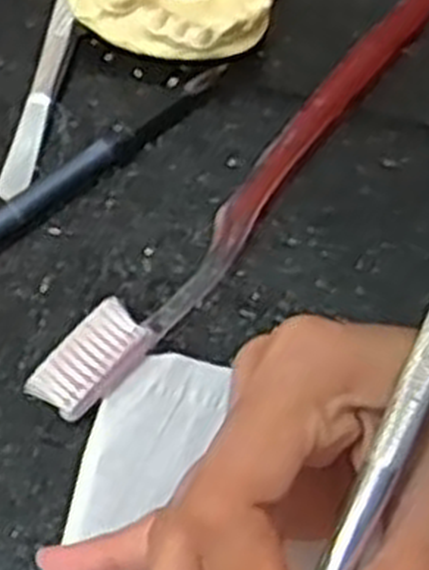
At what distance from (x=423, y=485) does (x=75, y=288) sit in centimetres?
13.5

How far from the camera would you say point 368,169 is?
1.139 feet

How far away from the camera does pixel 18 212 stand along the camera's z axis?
0.328m

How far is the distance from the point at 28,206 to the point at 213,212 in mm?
58

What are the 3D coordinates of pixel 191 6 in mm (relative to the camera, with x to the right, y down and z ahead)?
(-8, -92, 362)

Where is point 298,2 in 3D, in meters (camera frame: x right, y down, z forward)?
(0.028, -0.096, 0.373)

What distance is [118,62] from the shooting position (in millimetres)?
359

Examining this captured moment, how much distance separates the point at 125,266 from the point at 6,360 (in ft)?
0.156

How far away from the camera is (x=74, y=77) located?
14.20 inches

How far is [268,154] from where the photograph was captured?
13.34 inches

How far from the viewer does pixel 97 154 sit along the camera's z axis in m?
0.336

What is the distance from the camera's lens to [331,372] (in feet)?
0.758

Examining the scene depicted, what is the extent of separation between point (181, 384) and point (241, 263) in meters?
0.044

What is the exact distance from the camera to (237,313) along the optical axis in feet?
1.062

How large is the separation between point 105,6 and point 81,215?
0.067 meters

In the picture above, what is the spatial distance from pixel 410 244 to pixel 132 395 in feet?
0.328

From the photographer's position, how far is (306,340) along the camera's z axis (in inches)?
9.23

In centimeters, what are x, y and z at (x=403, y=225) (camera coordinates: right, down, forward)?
(5.9, -1.8, 34.0)
